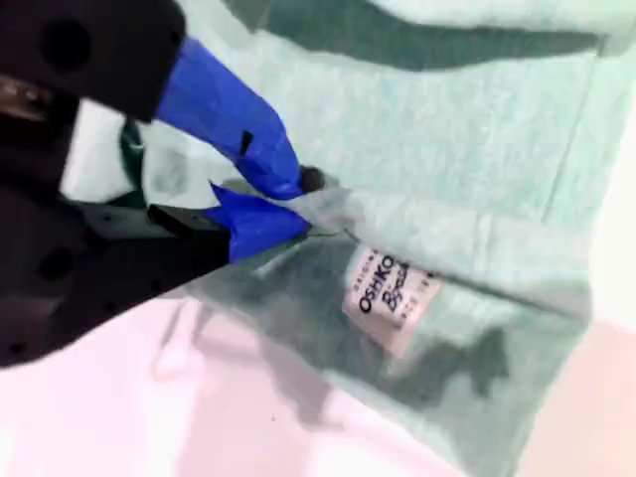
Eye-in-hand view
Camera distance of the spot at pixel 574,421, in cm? Approx. 9.2 centimeters
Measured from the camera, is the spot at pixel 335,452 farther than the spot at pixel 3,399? No
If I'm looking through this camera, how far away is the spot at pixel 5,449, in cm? Approx. 21.4 centimeters
